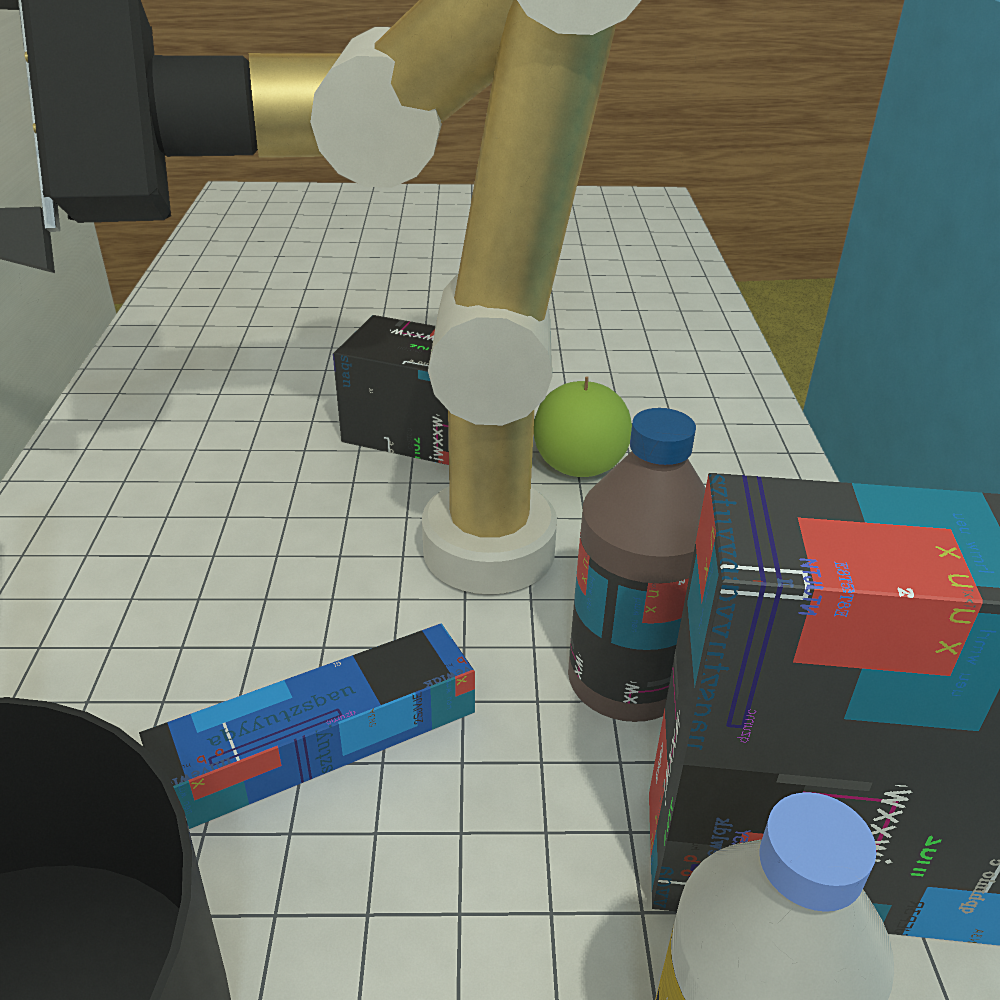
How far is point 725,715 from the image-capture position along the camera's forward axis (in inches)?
13.87

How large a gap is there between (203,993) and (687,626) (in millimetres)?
226

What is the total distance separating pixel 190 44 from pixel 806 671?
9.266ft

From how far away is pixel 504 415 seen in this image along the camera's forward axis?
528 millimetres

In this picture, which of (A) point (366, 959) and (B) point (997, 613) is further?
(A) point (366, 959)

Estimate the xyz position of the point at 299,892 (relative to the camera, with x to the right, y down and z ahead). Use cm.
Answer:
(-9.3, 18.3, 43.9)

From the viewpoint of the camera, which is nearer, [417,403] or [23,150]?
[417,403]

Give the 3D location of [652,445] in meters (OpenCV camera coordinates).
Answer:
(0.071, -0.025, 0.439)

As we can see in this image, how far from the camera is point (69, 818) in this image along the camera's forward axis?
422mm

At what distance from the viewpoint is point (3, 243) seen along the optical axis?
48.2cm

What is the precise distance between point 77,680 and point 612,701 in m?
0.305

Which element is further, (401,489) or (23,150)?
(23,150)

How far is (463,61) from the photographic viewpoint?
1.503 feet

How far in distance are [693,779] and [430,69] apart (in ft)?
1.165

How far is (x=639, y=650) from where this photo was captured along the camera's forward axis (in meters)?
0.490

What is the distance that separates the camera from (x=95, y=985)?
1.312ft

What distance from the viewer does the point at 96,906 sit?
0.428 m
